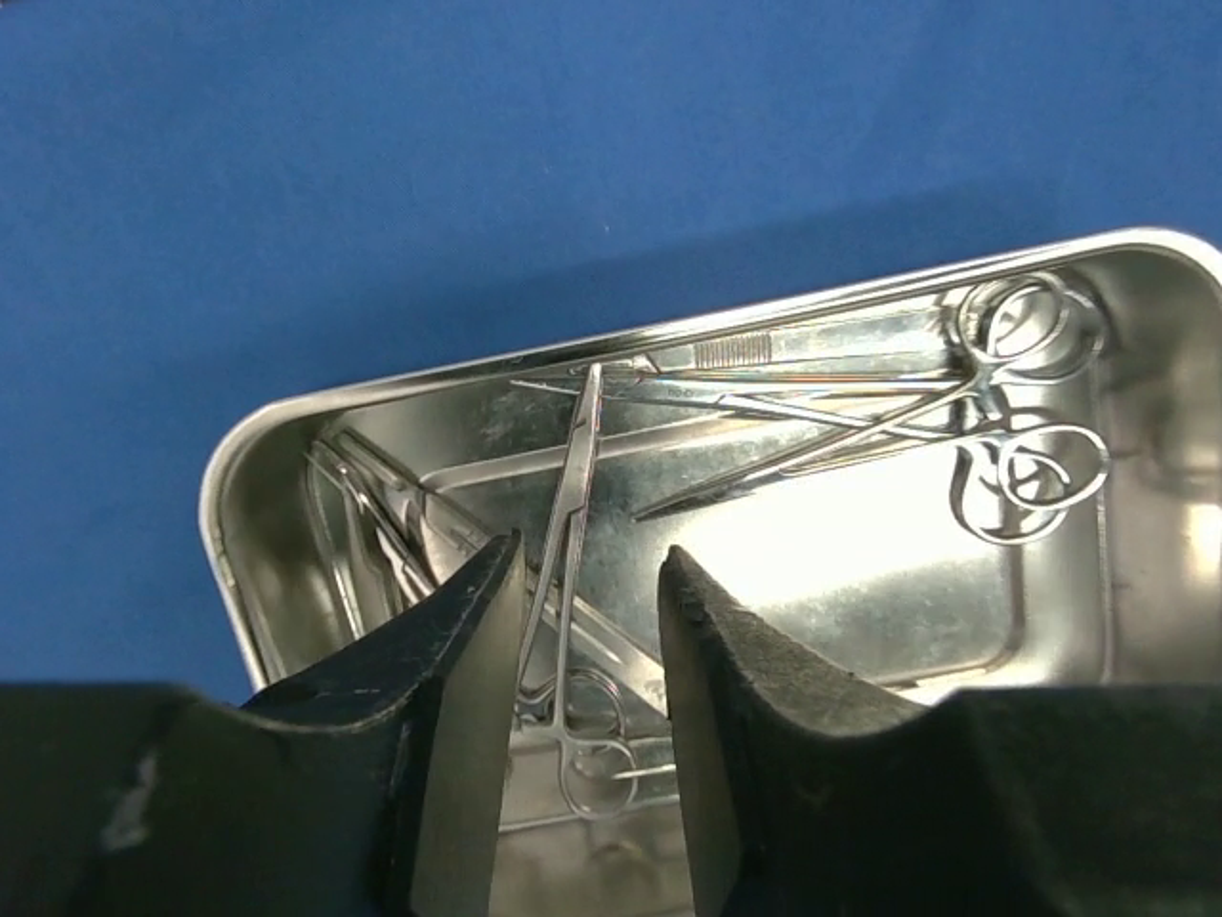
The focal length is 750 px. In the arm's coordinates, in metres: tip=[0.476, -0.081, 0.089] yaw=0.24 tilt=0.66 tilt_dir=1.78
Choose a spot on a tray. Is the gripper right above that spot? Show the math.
Tray: pixel (854, 558)
Going straight down, the gripper lands at: (587, 481)
Offset right in the image ≈ 0.078 m
Offset up in the image ≈ -0.023 m
Image right, in the arm's axes = (cos(yaw), sin(yaw)) = (cos(0.24), sin(0.24)) = (0.971, 0.238)
Image up, in the arm's axes = (-sin(yaw), cos(yaw)) = (-0.238, 0.971)
Move = offset right × image right + offset up × image up = 0.078 × (0.971, 0.238) + (-0.023) × (-0.238, 0.971) = (0.081, -0.004) m
Goal = tip + move = (0.476, -0.081) + (0.081, -0.004) = (0.557, -0.085) m
Distance to move = √(0.081² + (-0.004)²) = 0.081 m
Lined up (within 0.02 m)? 0.081 ≥ 0.02, so no
